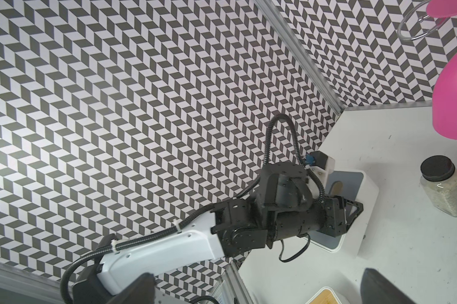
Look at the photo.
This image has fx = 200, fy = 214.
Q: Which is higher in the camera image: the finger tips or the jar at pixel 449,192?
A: the jar at pixel 449,192
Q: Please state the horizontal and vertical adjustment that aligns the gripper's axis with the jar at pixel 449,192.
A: 325mm right, then 96mm down
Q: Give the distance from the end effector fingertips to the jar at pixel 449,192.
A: 401mm
